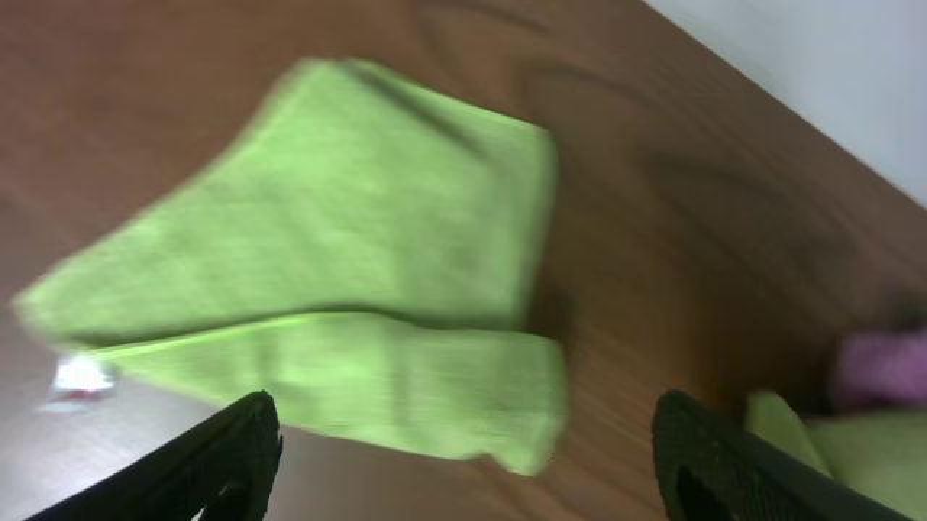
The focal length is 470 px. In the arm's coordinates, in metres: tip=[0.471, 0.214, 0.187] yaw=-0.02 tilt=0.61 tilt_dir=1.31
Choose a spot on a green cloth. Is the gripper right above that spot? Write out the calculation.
Green cloth: pixel (316, 281)
Going straight down, the gripper lands at: (406, 366)
Error right in the image ≈ -0.056 m
Error up in the image ≈ 0.051 m
Image right, in the arm's axes = (cos(yaw), sin(yaw)) = (cos(-0.02), sin(-0.02)) = (1.000, -0.020)
Image up, in the arm's axes = (-sin(yaw), cos(yaw)) = (0.020, 1.000)
Move = error right × image right + error up × image up = -0.056 × (1.000, -0.020) + 0.051 × (0.020, 1.000) = (-0.055, 0.052) m
Target = tip + move = (0.471, 0.214) + (-0.055, 0.052) = (0.416, 0.266) m
Distance to move = √((-0.055)² + 0.052²) = 0.076 m
Lined up (within 0.02 m)? 0.076 ≥ 0.02, so no
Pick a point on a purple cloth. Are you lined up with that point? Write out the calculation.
Purple cloth: pixel (879, 371)
Going straight down, the gripper lands at: (406, 366)
Error right in the image ≈ 0.296 m
Error up in the image ≈ -0.001 m
Image right, in the arm's axes = (cos(yaw), sin(yaw)) = (cos(-0.02), sin(-0.02)) = (1.000, -0.020)
Image up, in the arm's axes = (-sin(yaw), cos(yaw)) = (0.020, 1.000)
Move = error right × image right + error up × image up = 0.296 × (1.000, -0.020) + (-0.001) × (0.020, 1.000) = (0.296, -0.007) m
Target = tip + move = (0.471, 0.214) + (0.296, -0.007) = (0.767, 0.207) m
Distance to move = √(0.296² + (-0.007)²) = 0.296 m
Lined up (within 0.02 m)? 0.296 ≥ 0.02, so no
